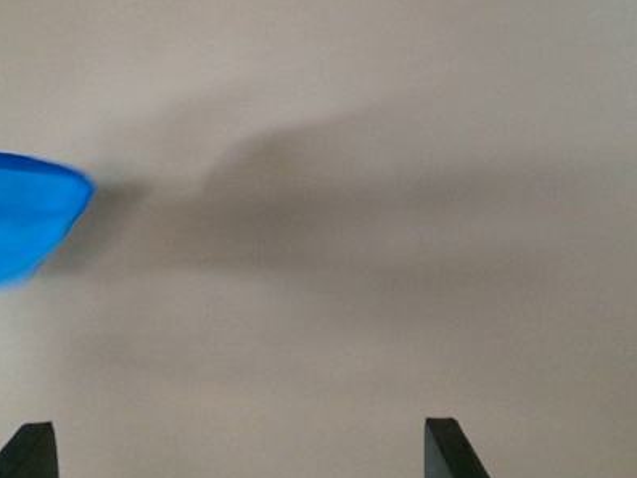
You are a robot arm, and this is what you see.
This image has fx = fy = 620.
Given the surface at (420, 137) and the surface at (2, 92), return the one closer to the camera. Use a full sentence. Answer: Of the surface at (420, 137) and the surface at (2, 92), the shallower in depth is the surface at (420, 137).
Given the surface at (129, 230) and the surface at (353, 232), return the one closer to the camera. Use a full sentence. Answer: Of the surface at (129, 230) and the surface at (353, 232), the shallower in depth is the surface at (353, 232).
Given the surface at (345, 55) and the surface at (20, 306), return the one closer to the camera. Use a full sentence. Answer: Of the surface at (345, 55) and the surface at (20, 306), the shallower in depth is the surface at (345, 55).
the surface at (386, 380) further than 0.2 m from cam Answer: Yes.
